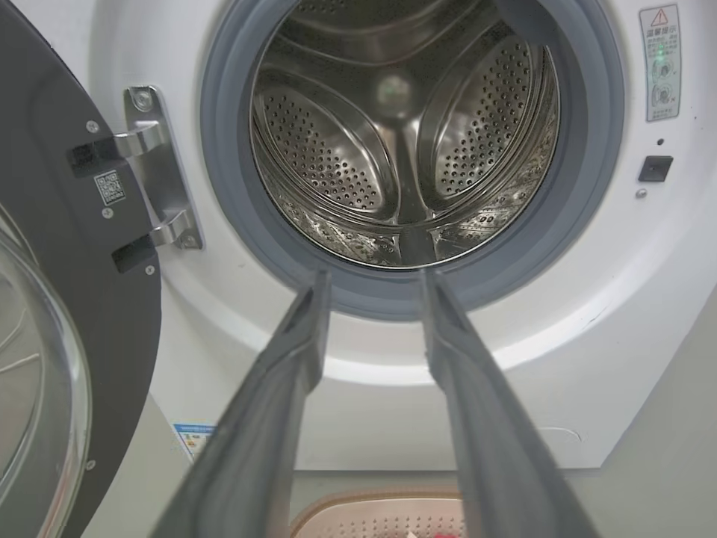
Distance of the drum at 400,149 relative to point 433,99?
A: 16 centimeters B: 10 centimeters
-> B
Distance of point 166,338 relative to point 272,226?
A: 17 centimeters B: 8 centimeters
-> A
Distance of point 349,415 relative to point 18,159?
A: 16 centimeters B: 25 centimeters C: 41 centimeters
-> C
Distance of point 688,495 relative to point 202,162?
A: 78 centimeters B: 152 centimeters
-> A
Which is at a greater distance from the camera, point 202,162 or point 433,99?
A: point 202,162 B: point 433,99
-> B
camera to the drum at 400,149 distance pls
A: 67 centimeters B: 34 centimeters
-> A
Between point 688,495 and point 272,226, what's closest to the camera?
A: point 272,226 B: point 688,495
-> A
Please report the distance between the lens and point 349,415.
A: 26 centimeters B: 86 centimeters C: 48 centimeters D: 14 centimeters
-> C
